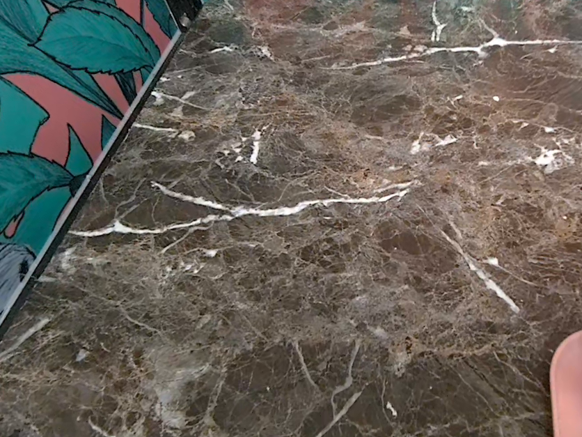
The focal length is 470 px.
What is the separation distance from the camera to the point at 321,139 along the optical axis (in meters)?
0.446

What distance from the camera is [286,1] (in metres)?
0.588

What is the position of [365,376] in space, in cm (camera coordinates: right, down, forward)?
(5.1, 9.9, 31.3)

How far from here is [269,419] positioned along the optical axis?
316mm

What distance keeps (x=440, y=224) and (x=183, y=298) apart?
0.664 feet

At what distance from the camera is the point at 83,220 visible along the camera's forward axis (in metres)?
0.455

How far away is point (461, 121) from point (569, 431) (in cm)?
26.4

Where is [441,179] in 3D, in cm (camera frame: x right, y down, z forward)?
(12.9, -3.2, 38.6)

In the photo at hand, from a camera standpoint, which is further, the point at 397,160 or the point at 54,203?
the point at 54,203

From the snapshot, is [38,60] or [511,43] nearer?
[511,43]

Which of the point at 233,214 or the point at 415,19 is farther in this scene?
the point at 415,19

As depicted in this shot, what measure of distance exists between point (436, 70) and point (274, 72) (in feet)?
0.560

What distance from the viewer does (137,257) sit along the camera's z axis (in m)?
0.418

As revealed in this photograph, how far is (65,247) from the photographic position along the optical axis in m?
0.441

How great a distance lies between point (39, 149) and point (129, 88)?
14.1 centimetres

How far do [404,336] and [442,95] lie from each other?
0.239 metres

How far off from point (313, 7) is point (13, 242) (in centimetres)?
37.4

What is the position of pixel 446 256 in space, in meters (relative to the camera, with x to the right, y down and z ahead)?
(0.120, 0.027, 0.344)

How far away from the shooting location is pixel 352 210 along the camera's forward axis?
39.2 cm

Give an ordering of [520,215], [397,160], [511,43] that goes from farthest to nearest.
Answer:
1. [511,43]
2. [397,160]
3. [520,215]

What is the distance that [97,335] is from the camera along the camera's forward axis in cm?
38.6

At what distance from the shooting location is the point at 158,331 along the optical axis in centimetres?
37.4

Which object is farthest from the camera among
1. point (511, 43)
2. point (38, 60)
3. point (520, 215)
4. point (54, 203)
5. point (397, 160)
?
point (54, 203)
